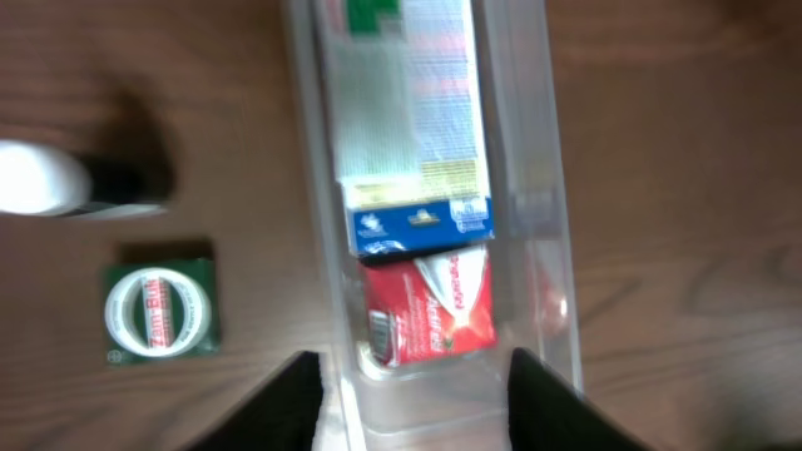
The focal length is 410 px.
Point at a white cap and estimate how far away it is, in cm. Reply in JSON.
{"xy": [45, 183], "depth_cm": 16.6}
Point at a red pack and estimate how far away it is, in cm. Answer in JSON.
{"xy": [430, 300], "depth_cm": 26.9}
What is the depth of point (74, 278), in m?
0.265
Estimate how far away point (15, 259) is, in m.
0.258
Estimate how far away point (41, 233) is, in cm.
26.0
